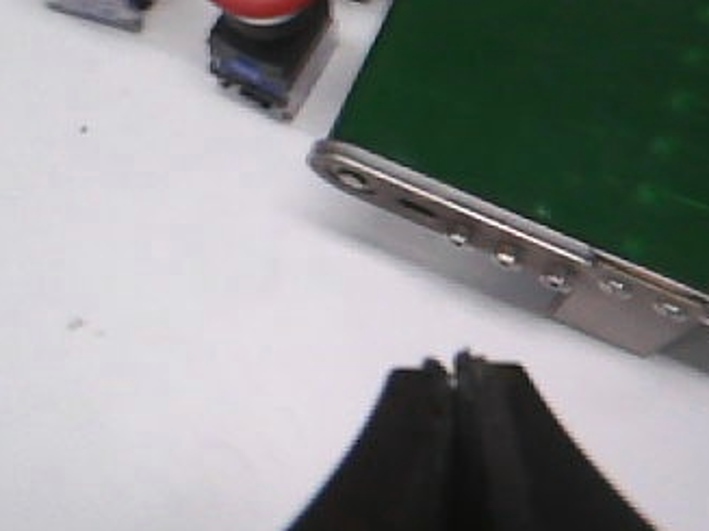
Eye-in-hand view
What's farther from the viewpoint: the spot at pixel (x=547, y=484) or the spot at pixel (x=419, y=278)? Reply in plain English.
The spot at pixel (x=419, y=278) is further away.
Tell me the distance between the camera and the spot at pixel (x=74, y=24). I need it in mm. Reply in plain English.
Around 369 millimetres.
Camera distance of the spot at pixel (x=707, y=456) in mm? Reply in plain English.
It's about 332 millimetres away.
